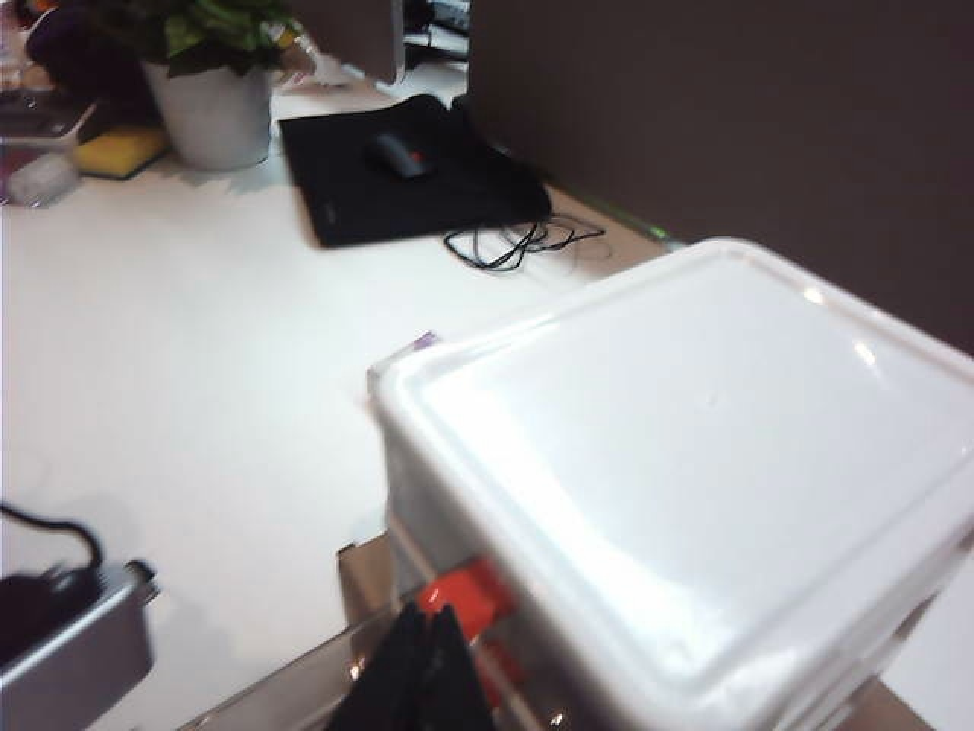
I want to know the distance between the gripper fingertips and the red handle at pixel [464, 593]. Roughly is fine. 9 cm
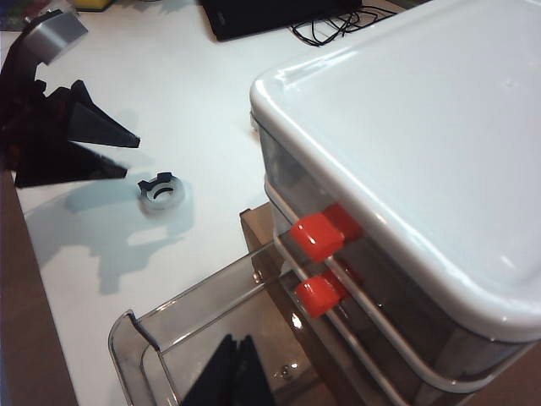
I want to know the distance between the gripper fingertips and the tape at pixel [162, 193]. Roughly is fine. 38 cm
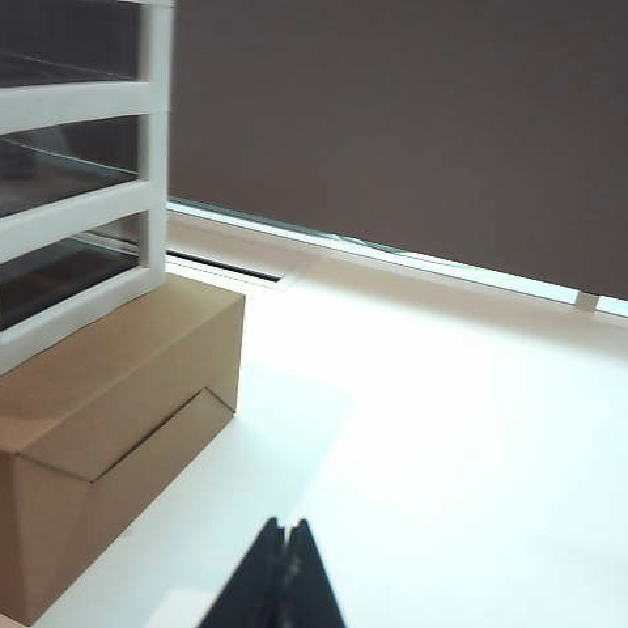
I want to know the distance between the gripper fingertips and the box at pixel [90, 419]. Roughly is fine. 18 cm
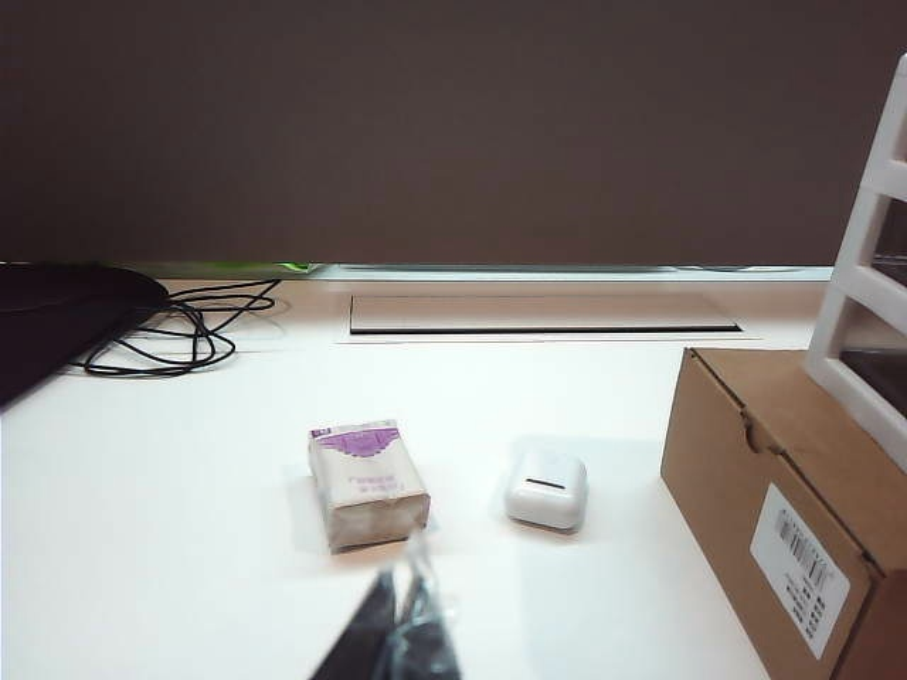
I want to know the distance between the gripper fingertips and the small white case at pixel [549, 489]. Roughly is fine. 26 cm
